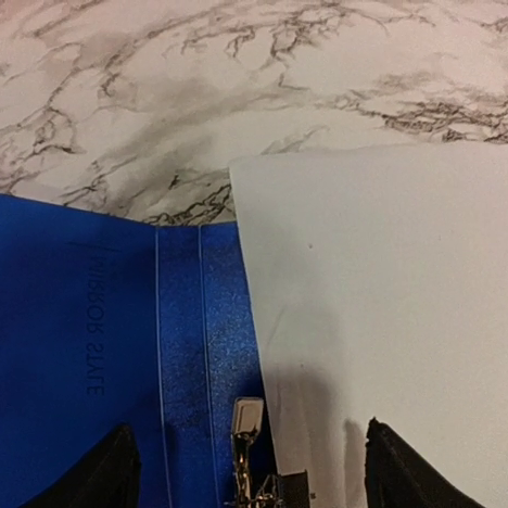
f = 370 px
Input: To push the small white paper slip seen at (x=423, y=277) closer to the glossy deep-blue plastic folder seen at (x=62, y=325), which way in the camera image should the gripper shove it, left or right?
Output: left
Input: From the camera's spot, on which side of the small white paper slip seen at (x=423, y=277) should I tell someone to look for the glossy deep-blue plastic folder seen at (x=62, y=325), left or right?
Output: left
